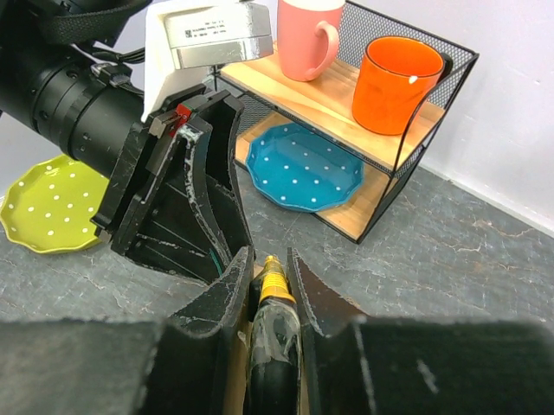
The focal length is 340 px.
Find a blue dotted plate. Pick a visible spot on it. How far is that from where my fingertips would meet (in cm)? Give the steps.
Where the fingertips would meet: at (271, 255), depth ≈ 14.9 cm
Blue dotted plate: at (300, 170), depth ≈ 57.2 cm
Ahead = object depth - fingertip depth = 57.2 - 14.9 = 42.3 cm
Right of the fingertips ≈ 4.5 cm
Down from the fingertips ≈ -8.4 cm
Straight-line distance = √(ahead² + right² + down²) = √(42.3² + 4.5² + (-8.4)²) = 43.4 cm
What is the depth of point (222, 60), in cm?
15.7
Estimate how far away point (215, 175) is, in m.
0.232
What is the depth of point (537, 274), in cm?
51.1
